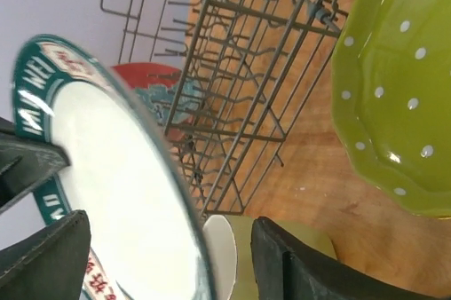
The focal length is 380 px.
Which side of the image would the plate seen at (x=447, y=86) move toward on its way to the pale yellow mug seen at (x=225, y=228), the left or the right?
=> Left
Would the fingertips move past the plate seen at (x=447, y=86) with the gripper advancing 70mm?
=> No
If someone slid the plate seen at (x=447, y=86) over to the pale yellow mug seen at (x=225, y=228), would it travel up or down in the frame?
=> Down
